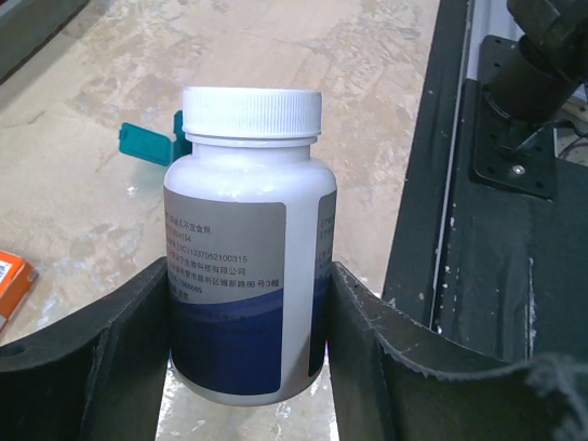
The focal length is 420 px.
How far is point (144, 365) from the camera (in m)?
0.107
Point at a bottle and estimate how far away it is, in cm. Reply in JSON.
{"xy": [243, 264], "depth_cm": 10.5}
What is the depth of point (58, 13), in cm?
39.5
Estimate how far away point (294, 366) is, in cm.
11.9
